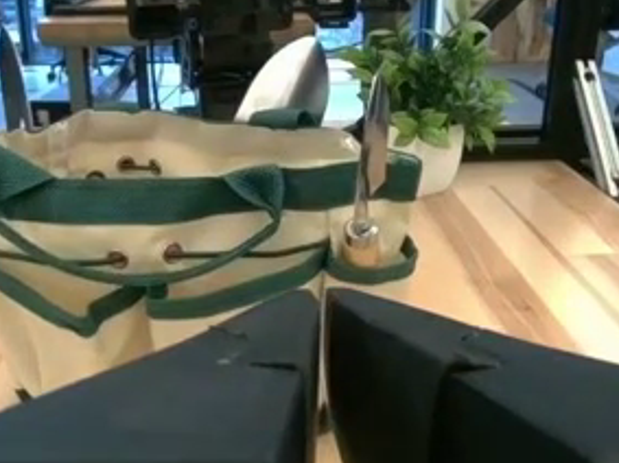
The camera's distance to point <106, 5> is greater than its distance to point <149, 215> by 186.0 cm.
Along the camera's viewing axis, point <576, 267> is 56.1 cm out.
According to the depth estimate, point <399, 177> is 34.6 cm from the camera.
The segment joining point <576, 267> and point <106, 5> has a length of 197.3 cm.
